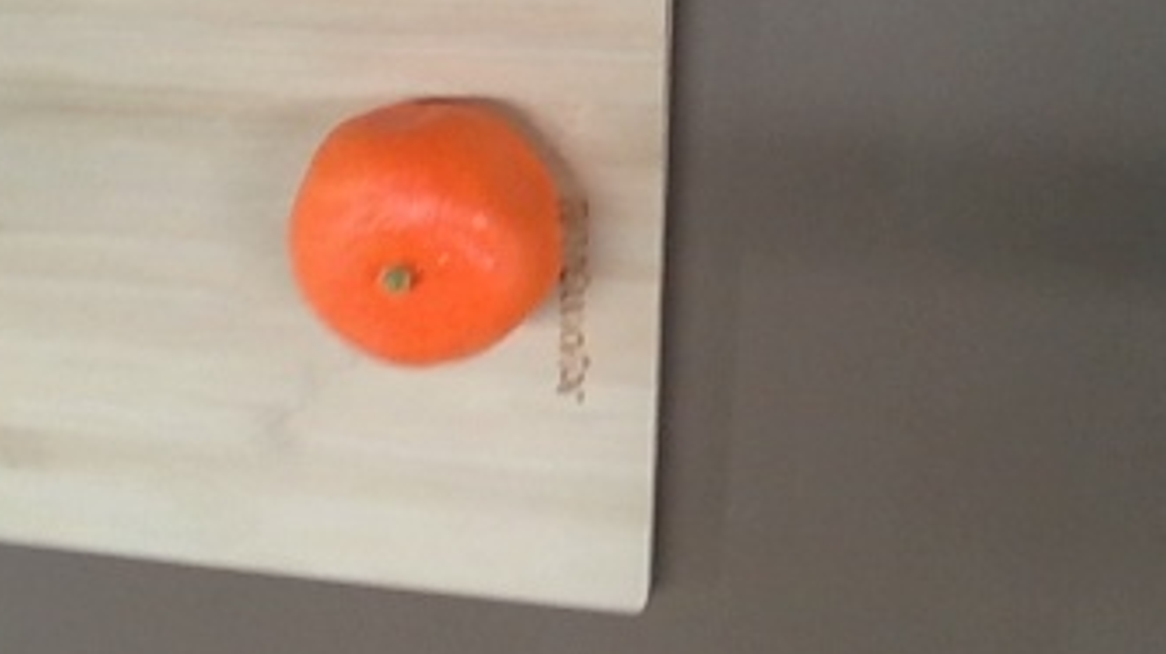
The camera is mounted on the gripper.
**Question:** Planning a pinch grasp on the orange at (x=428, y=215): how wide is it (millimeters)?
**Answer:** 73 millimeters

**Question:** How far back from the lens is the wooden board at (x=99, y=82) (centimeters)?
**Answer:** 41.2 centimeters

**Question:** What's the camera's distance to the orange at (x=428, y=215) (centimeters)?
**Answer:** 35.5 centimeters

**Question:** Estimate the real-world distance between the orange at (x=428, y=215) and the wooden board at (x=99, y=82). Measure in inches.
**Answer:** 5.1 inches

